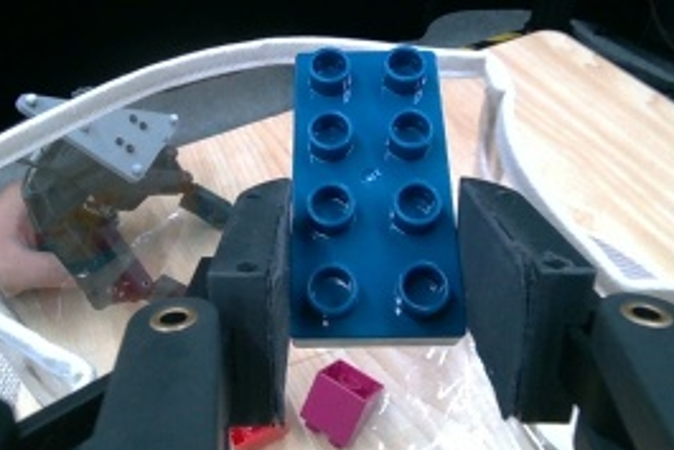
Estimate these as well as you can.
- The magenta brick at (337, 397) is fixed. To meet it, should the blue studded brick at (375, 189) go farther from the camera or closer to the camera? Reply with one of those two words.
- Farther.
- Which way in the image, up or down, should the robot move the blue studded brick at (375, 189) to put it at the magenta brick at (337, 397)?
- Down.
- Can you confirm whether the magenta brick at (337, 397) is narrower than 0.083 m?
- Yes.
